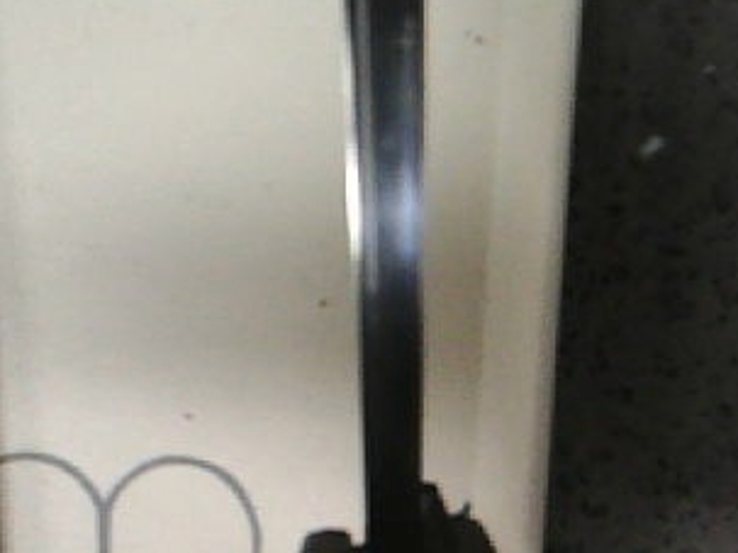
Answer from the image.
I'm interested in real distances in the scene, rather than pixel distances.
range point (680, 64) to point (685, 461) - 0.056 metres
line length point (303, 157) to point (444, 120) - 0.020 metres
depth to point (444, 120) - 0.162 metres
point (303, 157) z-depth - 0.165 metres
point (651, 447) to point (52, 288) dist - 0.088 metres
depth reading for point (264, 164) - 0.165 metres
